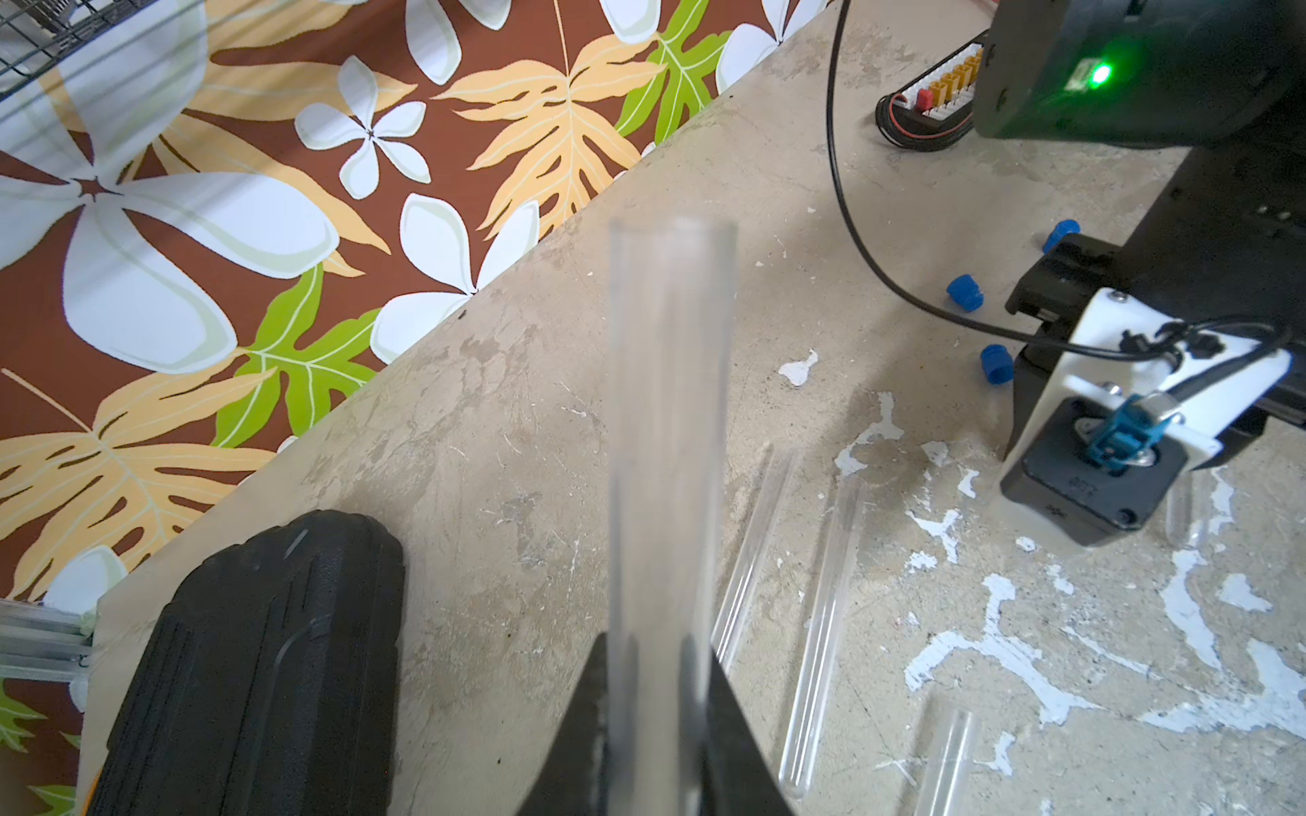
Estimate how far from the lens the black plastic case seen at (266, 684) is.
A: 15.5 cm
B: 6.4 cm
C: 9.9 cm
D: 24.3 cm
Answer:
D
